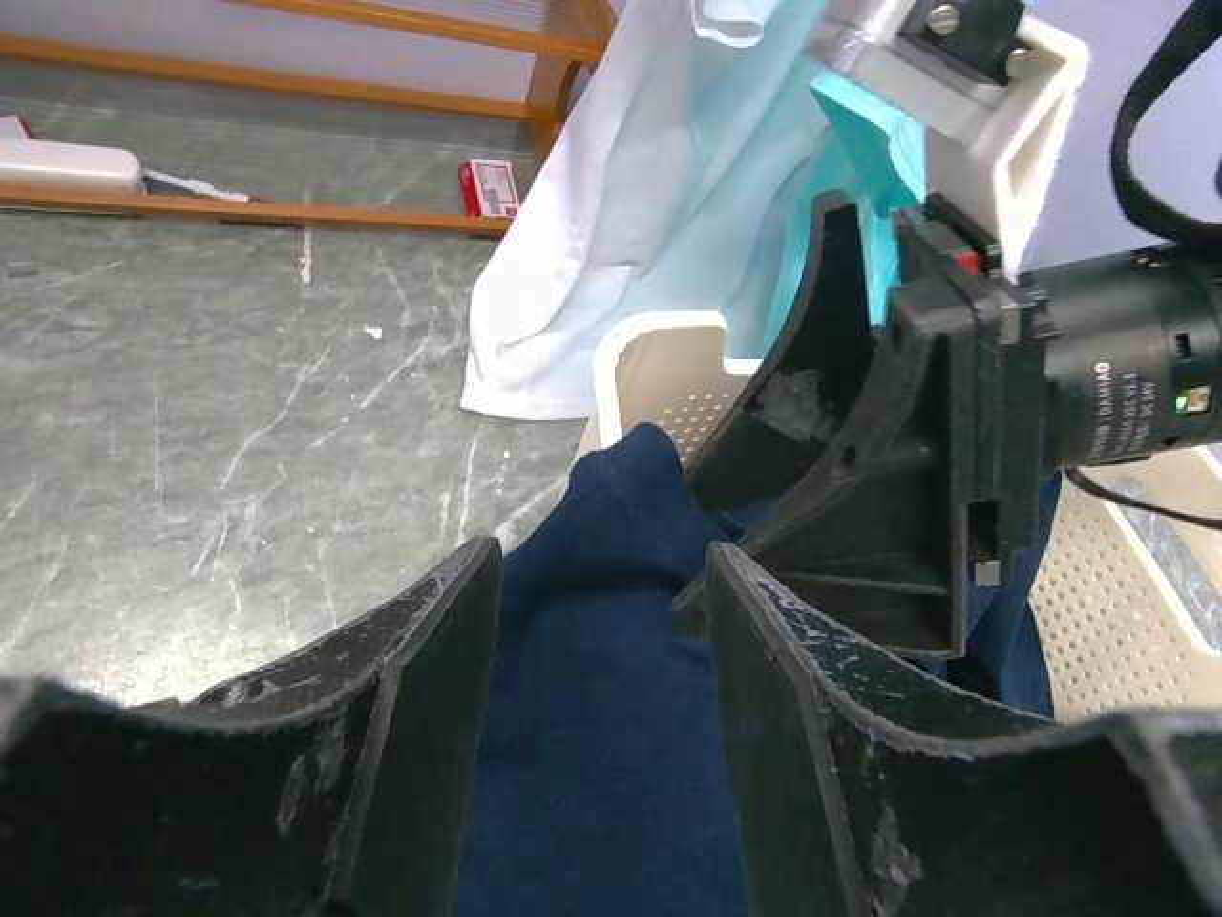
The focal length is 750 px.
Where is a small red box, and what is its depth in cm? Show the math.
Position in the image: (489, 191)
Opposite edges: (463, 188), (514, 188)
Size in pixels = 514 − 463 = 51 px
Physical size ≈ 4.4 cm
Depth = focal length × physical size ÷ size in pixels = 750 × 4.4 ÷ 51 = 64.7 cm
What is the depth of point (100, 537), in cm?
40.3
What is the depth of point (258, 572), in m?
0.42
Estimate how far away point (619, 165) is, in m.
0.50
